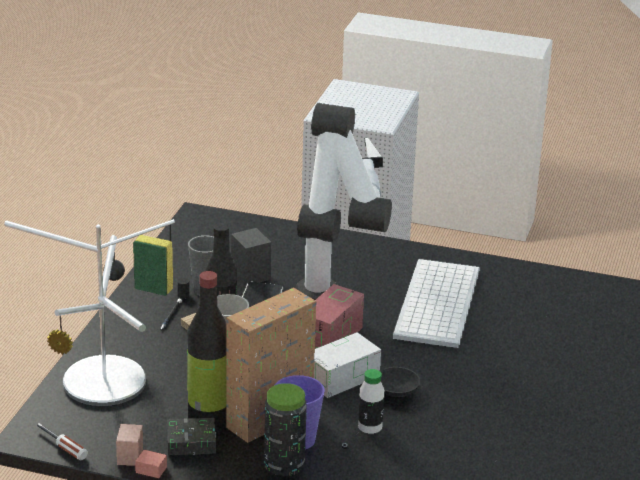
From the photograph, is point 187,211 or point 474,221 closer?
point 187,211

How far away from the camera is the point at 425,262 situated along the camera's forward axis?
3.547 metres

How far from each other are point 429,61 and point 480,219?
54.5cm

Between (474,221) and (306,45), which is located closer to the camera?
(474,221)

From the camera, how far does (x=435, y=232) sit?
17.530 ft

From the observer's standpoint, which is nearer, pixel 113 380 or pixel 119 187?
pixel 113 380

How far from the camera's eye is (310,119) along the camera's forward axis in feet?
14.258

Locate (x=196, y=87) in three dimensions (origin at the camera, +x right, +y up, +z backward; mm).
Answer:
(-456, 563, -6246)

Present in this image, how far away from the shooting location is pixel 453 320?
3.352 m

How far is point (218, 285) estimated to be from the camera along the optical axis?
10.656 ft

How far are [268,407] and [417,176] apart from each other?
8.237ft

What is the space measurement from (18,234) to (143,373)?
2195 millimetres

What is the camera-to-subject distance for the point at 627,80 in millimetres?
6410

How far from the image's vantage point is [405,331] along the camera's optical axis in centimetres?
331.3

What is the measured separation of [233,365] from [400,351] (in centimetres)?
44.2

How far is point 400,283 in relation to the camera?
3.503 metres

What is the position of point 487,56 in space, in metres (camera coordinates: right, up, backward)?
(0.500, 0.547, -5.043)
